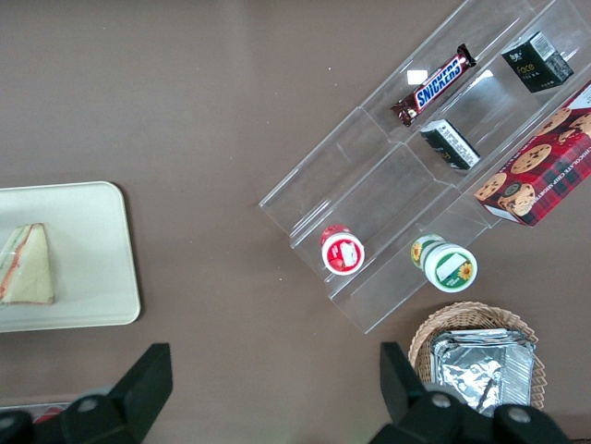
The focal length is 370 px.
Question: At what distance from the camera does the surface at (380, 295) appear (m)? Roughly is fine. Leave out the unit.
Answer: 0.61

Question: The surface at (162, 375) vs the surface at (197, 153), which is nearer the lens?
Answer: surface at (162, 375)

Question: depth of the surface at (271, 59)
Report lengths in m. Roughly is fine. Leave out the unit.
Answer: 0.58

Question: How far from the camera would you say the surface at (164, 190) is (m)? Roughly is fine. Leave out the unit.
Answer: 0.62

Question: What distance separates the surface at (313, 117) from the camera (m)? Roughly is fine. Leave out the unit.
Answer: 0.59

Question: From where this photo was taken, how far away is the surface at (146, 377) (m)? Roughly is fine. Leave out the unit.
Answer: 0.12

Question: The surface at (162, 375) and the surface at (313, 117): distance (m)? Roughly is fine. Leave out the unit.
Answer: 0.51

